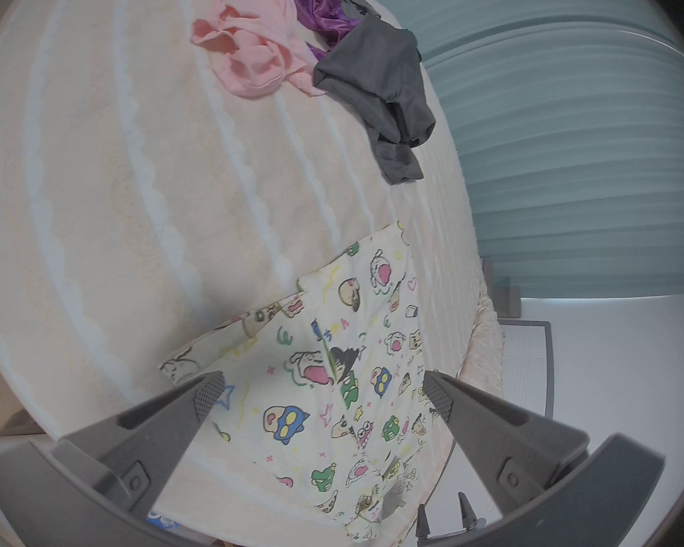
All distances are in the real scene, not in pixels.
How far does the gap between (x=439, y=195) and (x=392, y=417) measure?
1.860ft

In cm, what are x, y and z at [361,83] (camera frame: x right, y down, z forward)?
(3.3, -27.0, 24.1)

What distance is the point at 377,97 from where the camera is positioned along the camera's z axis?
277 mm

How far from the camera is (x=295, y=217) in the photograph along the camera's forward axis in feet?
0.66

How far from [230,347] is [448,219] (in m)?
0.68

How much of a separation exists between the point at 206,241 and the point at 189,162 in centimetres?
6.4

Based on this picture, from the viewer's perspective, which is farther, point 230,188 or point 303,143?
point 303,143

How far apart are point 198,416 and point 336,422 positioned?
196 millimetres

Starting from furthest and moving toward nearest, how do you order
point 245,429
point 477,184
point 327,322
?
point 477,184 > point 327,322 > point 245,429

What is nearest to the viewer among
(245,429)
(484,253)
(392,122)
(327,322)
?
(245,429)

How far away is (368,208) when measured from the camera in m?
0.29

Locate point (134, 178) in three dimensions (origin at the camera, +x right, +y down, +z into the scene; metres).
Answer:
(-0.139, -0.066, 0.096)

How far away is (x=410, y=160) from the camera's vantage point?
1.168 feet

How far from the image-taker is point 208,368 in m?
0.12

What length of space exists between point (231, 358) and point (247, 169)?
0.512 ft

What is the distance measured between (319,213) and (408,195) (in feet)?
0.81

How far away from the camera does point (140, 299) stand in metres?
0.10

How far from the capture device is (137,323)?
0.324 feet

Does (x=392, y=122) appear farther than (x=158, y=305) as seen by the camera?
Yes

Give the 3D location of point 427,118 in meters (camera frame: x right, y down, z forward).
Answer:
(0.162, -0.280, 0.322)

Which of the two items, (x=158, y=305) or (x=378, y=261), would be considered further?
(x=378, y=261)

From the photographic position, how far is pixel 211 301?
139mm

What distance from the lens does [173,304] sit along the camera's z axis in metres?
0.12
